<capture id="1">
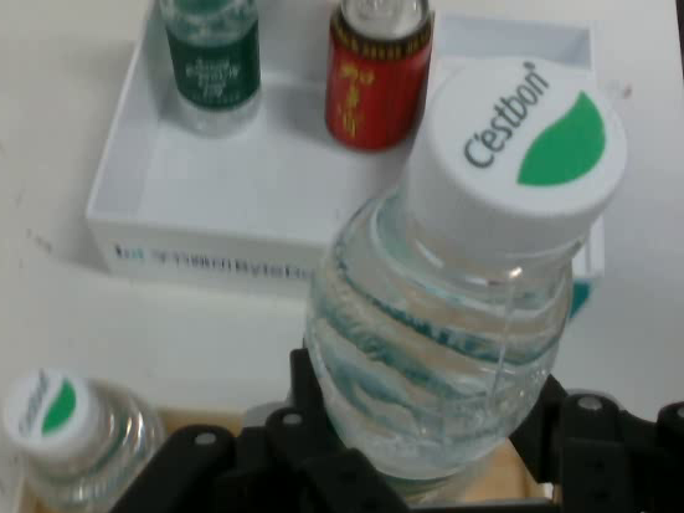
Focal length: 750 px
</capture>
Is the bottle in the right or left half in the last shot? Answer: left
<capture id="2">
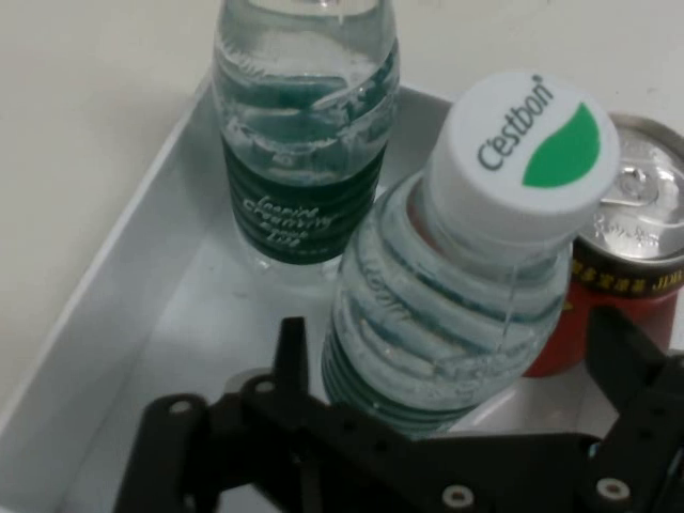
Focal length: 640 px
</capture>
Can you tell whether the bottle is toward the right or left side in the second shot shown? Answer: right
